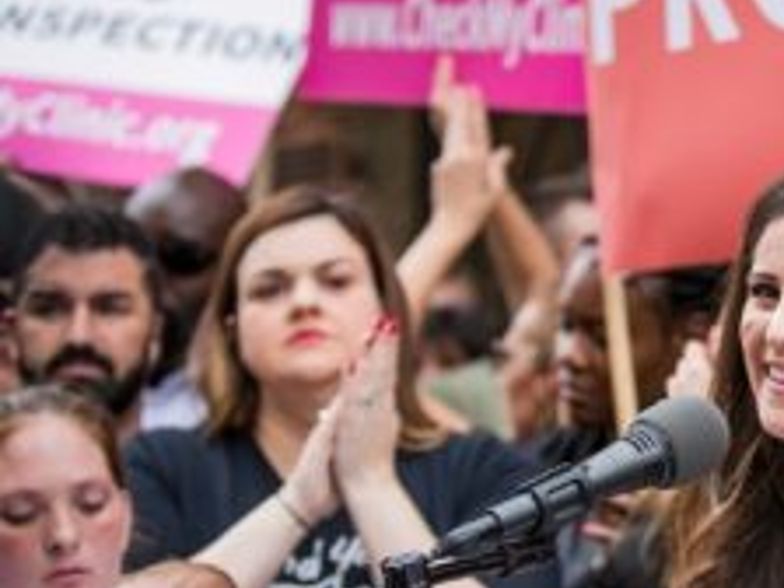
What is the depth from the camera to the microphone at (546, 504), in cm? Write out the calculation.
Edges: (439, 556), (723, 414)
Actual size across the view ≈ 39.8 cm
Apparent size = √((723 − 439)² + (556 − 414)²) = 318 px
Focal length ≈ 2860 px
Distance from the camera = focal length × actual size / apparent size = 2860 × 39.8 / 318 = 357.9 cm
